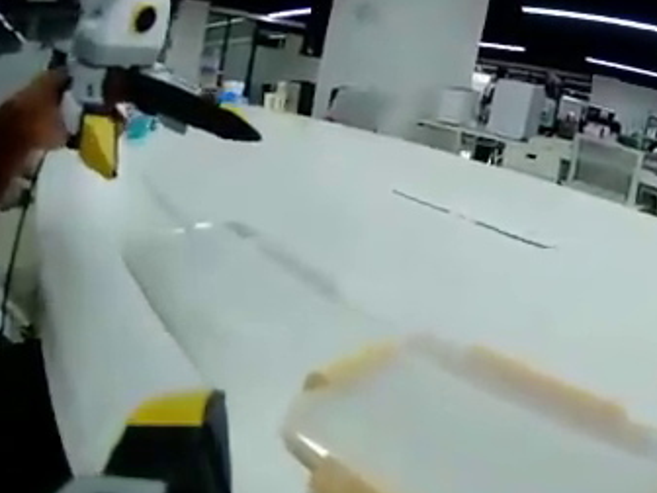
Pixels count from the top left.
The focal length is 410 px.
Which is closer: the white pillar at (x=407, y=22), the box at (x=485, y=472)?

The box.

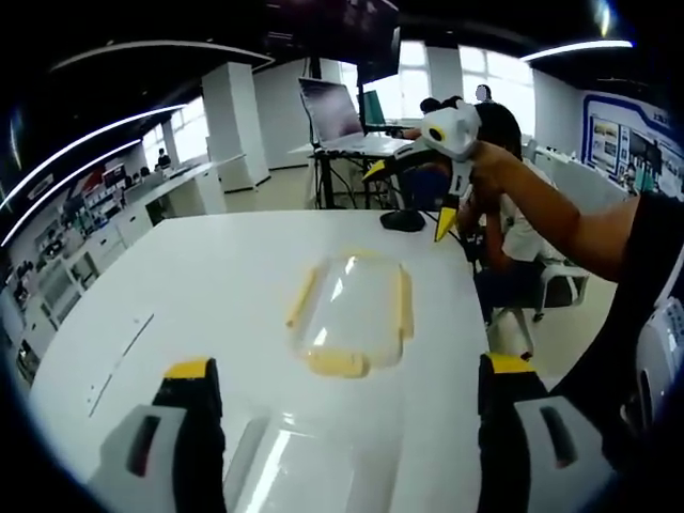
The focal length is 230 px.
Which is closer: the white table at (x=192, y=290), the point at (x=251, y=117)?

The white table at (x=192, y=290).

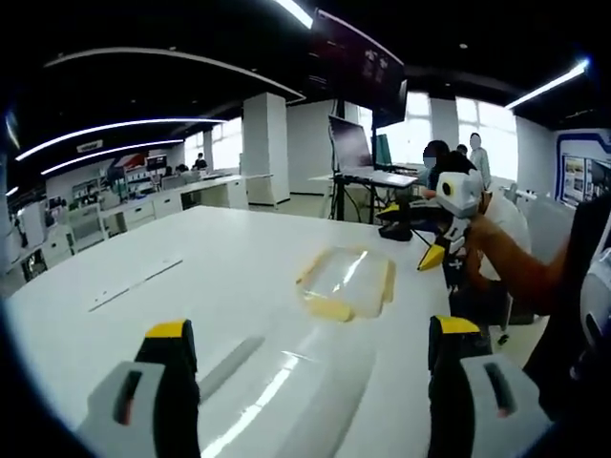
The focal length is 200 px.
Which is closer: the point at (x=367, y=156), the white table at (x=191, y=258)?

The white table at (x=191, y=258).

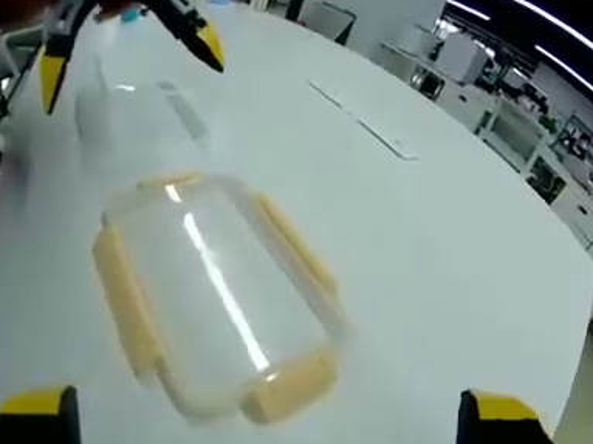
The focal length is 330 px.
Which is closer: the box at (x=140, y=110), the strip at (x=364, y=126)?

The box.

